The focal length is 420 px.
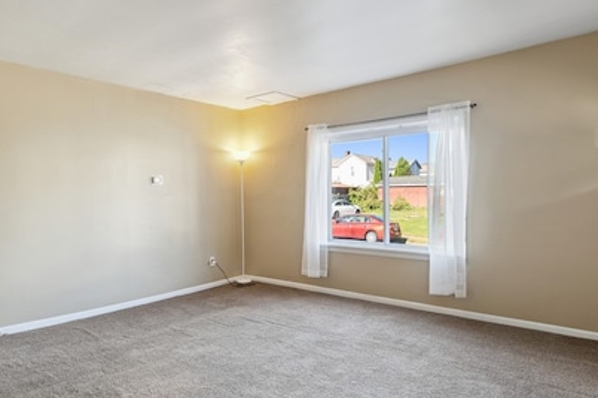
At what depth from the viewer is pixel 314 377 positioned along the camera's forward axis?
296cm

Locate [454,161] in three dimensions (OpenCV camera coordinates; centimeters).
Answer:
(156, -39, 439)

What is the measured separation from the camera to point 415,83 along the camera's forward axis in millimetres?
4713

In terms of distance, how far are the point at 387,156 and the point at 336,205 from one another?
0.94 metres

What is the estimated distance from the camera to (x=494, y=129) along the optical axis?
422 centimetres

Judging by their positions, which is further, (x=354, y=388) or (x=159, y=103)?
(x=159, y=103)

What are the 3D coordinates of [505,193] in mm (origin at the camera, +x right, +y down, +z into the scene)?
(1950, -50, 4161)

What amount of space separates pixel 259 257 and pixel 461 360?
339 centimetres

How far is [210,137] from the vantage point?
229 inches

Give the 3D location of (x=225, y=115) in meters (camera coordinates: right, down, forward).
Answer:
(-1.10, -1.23, 6.06)

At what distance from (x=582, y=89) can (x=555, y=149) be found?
0.53m

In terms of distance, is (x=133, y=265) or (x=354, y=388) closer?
(x=354, y=388)

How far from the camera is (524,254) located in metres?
4.06

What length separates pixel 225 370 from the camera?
3043mm

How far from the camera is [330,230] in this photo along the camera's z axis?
5565 millimetres

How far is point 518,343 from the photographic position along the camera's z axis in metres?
3.66

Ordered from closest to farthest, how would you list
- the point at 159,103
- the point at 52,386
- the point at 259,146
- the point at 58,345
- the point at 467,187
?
the point at 52,386, the point at 58,345, the point at 467,187, the point at 159,103, the point at 259,146

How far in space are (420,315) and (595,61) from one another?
2783 mm

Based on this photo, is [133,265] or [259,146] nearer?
[133,265]

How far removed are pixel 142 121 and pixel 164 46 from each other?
161 centimetres

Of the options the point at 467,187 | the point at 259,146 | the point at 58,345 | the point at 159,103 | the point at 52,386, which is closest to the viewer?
the point at 52,386

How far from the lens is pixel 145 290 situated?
16.3 feet

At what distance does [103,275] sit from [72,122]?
1.71m
